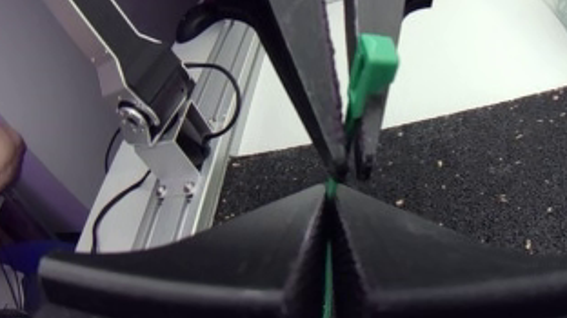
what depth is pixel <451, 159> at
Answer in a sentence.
From the lens, pixel <451, 159> is about 360 millimeters away.
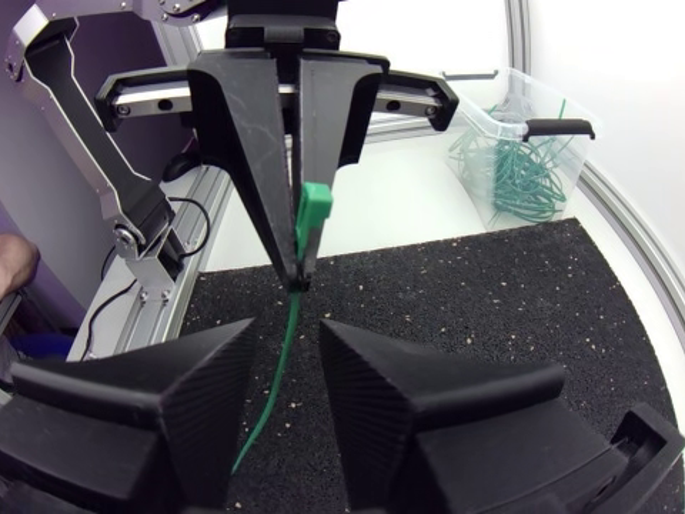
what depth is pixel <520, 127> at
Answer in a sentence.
From the lens, pixel <520, 127> is about 296 millimeters away.
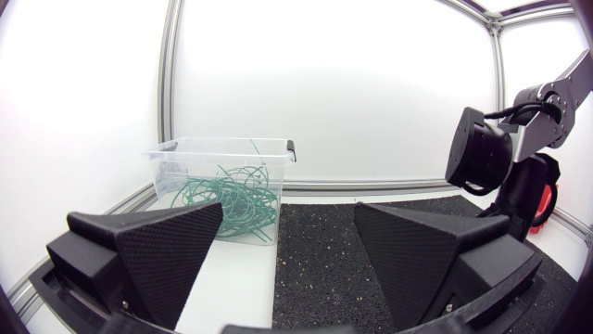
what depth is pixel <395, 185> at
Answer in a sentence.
From the lens, pixel <395, 185> is about 603 millimeters away.
